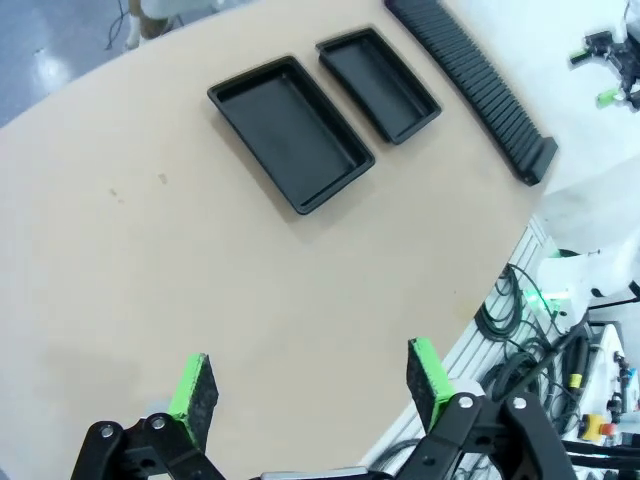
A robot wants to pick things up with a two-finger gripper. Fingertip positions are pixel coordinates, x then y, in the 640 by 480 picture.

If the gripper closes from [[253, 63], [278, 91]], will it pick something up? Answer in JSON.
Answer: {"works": true}

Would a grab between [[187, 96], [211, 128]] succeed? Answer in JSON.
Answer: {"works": false, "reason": "slips"}

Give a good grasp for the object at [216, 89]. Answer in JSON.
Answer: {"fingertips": [[236, 69], [259, 100]]}

